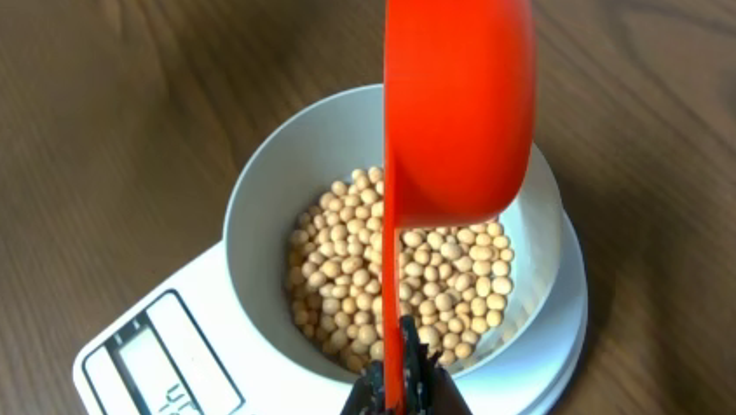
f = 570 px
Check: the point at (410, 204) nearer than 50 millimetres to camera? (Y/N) N
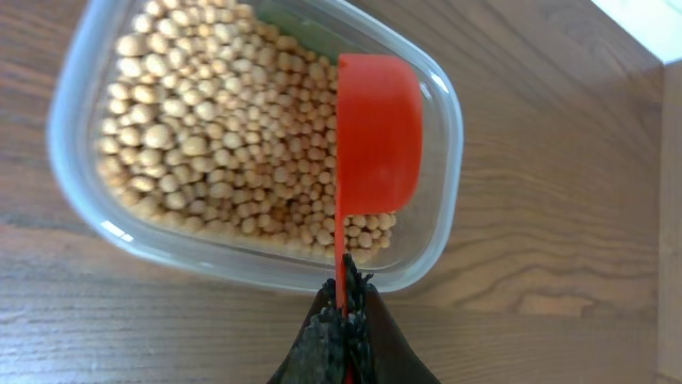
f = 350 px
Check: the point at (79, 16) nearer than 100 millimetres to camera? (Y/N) N
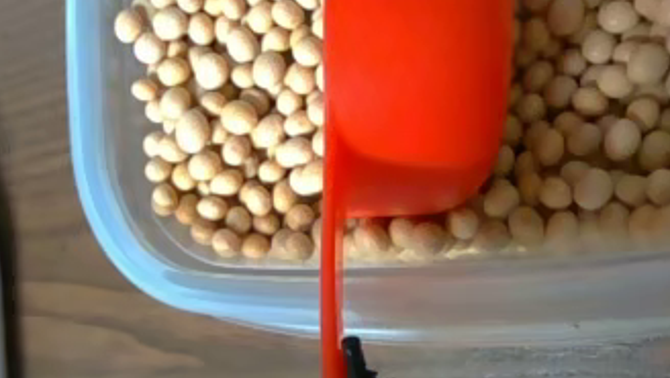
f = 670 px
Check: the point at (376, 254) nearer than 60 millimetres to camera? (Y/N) N
